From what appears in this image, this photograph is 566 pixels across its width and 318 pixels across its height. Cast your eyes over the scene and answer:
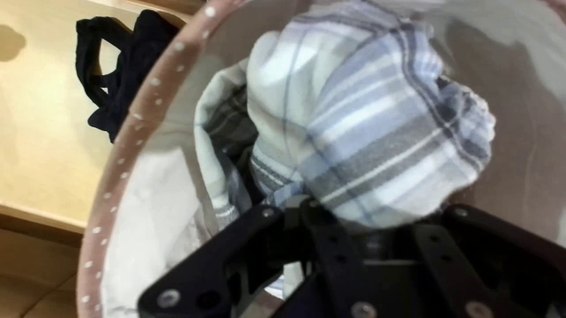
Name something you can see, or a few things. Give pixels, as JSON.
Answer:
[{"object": "checkered shirt", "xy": [363, 119]}]

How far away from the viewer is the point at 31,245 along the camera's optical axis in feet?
3.529

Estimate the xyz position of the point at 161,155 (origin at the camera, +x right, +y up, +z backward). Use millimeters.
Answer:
(-88, 3, -232)

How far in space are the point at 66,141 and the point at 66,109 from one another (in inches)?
2.67

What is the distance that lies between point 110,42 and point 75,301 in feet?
2.370

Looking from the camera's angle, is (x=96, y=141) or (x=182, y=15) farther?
(x=96, y=141)

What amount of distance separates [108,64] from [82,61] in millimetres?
43

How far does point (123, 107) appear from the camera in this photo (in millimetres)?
571

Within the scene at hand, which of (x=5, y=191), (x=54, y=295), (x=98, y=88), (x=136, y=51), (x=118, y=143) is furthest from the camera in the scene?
(x=54, y=295)

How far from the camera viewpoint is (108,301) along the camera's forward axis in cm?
23.6

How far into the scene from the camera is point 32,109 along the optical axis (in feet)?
2.209

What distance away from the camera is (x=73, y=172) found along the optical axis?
0.696 meters

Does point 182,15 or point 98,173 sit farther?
point 98,173

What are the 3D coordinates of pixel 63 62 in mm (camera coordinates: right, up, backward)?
(-442, 194, -649)

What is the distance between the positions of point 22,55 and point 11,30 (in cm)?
4.9

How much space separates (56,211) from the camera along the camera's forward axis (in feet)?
2.357

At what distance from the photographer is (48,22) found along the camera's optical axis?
634mm

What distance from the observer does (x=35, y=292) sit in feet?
2.964
